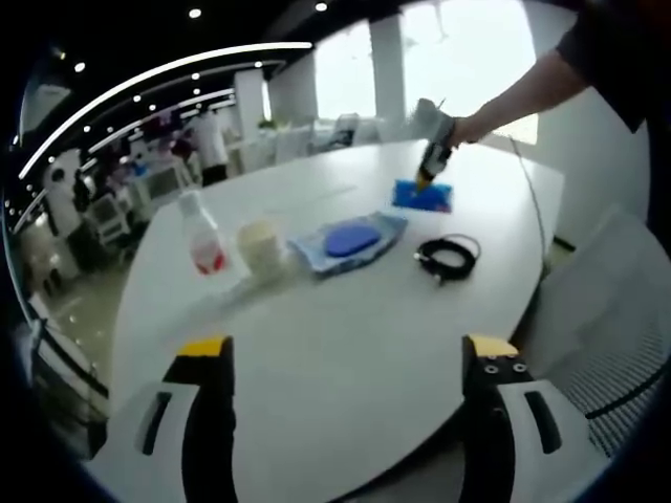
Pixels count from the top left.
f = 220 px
Give me the range from the camera to the spot at pixel (347,308). In inches, please.
about 11.5 inches

Do you think the spot at pixel (261,378) or the spot at pixel (323,197) is closer to the camera?
the spot at pixel (261,378)

Which is the far one, the spot at pixel (526,304) or the spot at pixel (391,93)?
the spot at pixel (391,93)

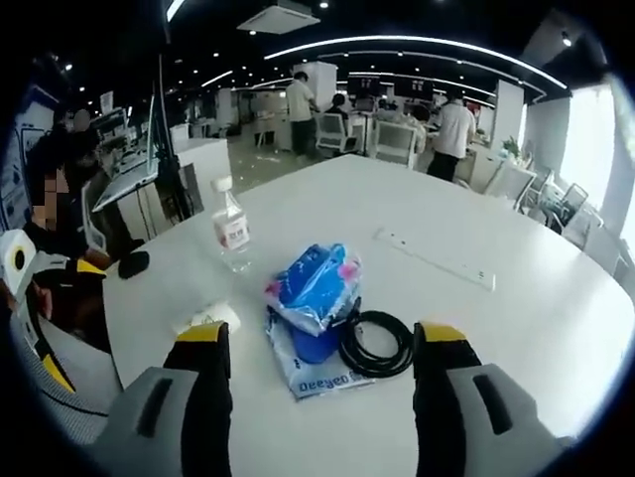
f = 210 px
Give me the range from the camera to the spot at pixel (437,191). In inches, please.
about 27.4 inches

Do you think the spot at pixel (328,75) or the spot at pixel (260,327) is closer to the camera?
the spot at pixel (260,327)

Which is the far one, the spot at pixel (285,127) or the spot at pixel (171,175)?
the spot at pixel (285,127)

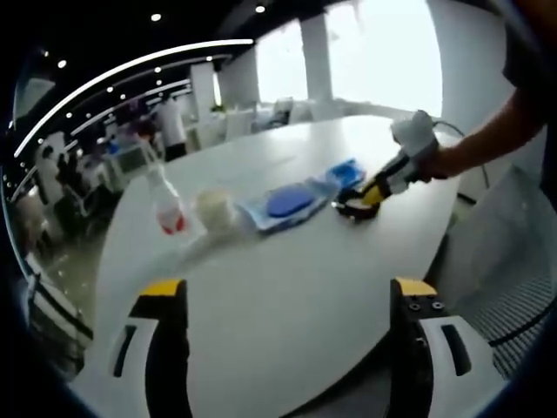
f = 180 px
Give me the range from the camera to the spot at pixel (196,347). In inches, please.
about 6.5 inches

Do you think the spot at pixel (246,65) or the spot at pixel (377,176) is closer to the camera?
the spot at pixel (377,176)

Which is the far one, the spot at pixel (377,338) or the spot at pixel (259,130)?
the spot at pixel (259,130)

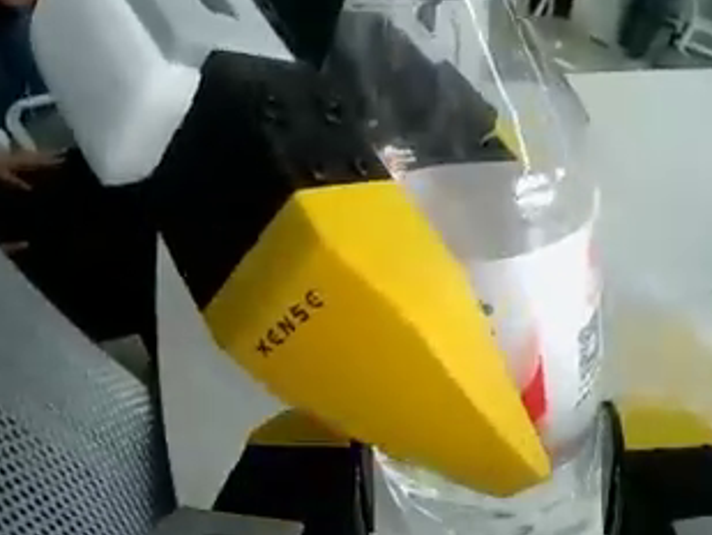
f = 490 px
Give me the range from the camera to the spot at pixel (501,68). In inches, please.
about 2.7 inches

Do you think the spot at pixel (680,54) or the spot at pixel (660,224) is closer to the camera?
the spot at pixel (660,224)

Which is the far one, the spot at pixel (210,388) or the spot at pixel (669,266)?
the spot at pixel (669,266)

